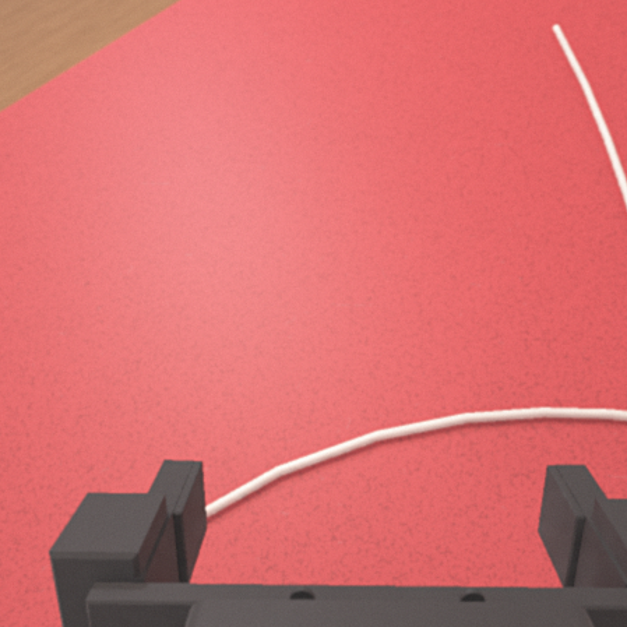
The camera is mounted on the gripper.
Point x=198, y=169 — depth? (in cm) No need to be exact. 45
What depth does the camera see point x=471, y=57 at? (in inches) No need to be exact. 20
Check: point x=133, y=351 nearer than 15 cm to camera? no
